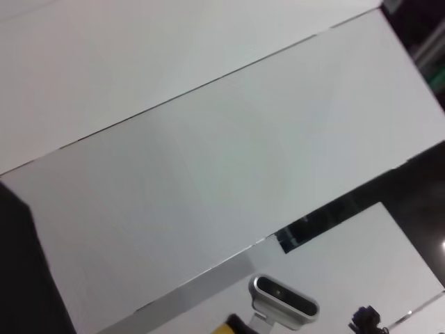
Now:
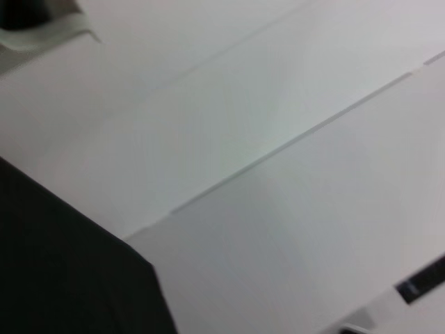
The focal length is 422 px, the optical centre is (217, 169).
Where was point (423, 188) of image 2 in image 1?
[310, 147]
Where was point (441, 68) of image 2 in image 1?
[342, 34]
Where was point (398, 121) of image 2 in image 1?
[296, 81]
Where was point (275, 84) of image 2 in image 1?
[179, 23]
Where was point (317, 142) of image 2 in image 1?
[218, 93]
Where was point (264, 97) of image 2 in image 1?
[166, 35]
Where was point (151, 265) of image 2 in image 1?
[28, 206]
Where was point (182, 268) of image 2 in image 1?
[63, 211]
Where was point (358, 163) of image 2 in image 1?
[254, 118]
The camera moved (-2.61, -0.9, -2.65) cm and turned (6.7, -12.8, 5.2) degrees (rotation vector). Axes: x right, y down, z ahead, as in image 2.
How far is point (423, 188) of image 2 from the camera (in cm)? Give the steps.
Same point in image 1: (310, 147)
Lens distortion: small
With the camera's turn undone = (310, 147) rotated by (-6.7, 12.8, -5.2) degrees = (415, 183)
Shift in x = 415 − 423 = -8 px, too small to triangulate
Depth by eye ≈ 97.0 cm
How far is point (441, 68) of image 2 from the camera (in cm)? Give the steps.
Same point in image 1: (342, 34)
Lens distortion: small
With the camera's turn undone = (342, 34) rotated by (-6.7, 12.8, -5.2) degrees = (435, 61)
Shift in y = 61 − 68 = -7 px, too small to triangulate
Depth by eye ≈ 105.7 cm
